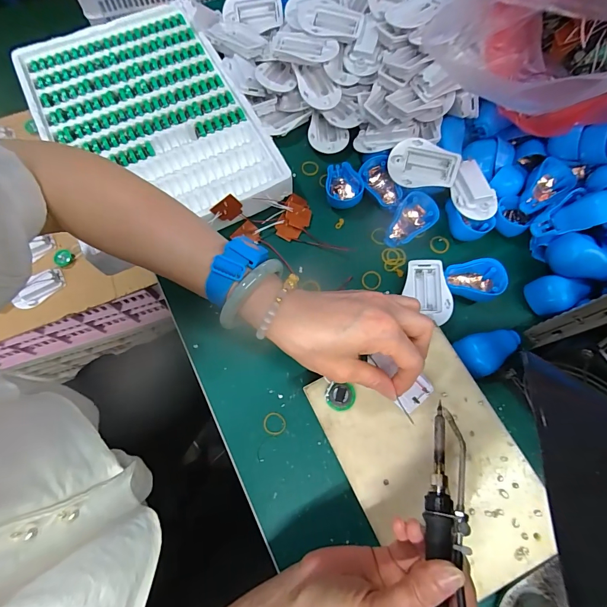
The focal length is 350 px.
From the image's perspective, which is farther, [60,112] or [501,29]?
[60,112]

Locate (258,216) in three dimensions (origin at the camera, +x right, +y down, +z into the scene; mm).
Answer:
(-55, -106, 431)

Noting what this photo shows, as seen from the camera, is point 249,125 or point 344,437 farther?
point 249,125

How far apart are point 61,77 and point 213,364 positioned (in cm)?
43.8

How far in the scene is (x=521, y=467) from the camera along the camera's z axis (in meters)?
0.306

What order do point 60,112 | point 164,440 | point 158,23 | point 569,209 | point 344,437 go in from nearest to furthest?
point 344,437, point 569,209, point 60,112, point 158,23, point 164,440

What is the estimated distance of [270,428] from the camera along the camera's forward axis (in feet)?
1.191

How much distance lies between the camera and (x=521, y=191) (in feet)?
1.365

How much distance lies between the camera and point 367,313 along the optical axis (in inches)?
9.88

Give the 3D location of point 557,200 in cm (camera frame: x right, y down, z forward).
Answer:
(28.4, -11.6, 39.5)

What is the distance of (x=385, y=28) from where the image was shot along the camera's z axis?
0.430 metres

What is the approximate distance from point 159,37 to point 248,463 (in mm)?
569

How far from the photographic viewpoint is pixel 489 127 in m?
0.432

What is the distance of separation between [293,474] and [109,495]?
163mm

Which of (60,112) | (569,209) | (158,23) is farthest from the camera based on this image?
(158,23)

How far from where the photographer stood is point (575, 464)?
18.8cm

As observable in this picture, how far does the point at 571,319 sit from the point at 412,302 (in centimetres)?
16.5

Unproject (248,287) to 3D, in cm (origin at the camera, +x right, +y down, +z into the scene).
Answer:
(-4.0, -1.1, 25.8)

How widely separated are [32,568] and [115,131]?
1.468 feet

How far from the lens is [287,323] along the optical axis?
0.835 ft

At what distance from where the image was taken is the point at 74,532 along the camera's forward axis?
22.1 cm

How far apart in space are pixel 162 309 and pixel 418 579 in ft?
2.445

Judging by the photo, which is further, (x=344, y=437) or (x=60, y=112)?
(x=60, y=112)
